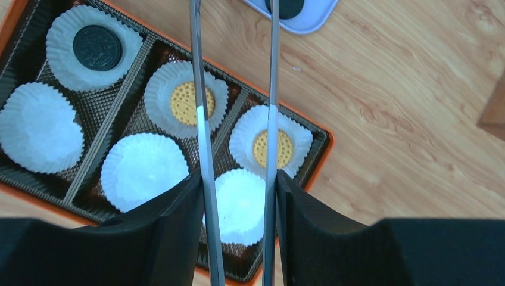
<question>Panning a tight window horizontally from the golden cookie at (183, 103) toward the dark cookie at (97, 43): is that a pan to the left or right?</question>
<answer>left</answer>
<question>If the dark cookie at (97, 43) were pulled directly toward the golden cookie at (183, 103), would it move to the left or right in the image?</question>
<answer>right</answer>
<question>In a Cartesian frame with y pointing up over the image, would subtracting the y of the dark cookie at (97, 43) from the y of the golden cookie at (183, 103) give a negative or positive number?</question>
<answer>negative</answer>
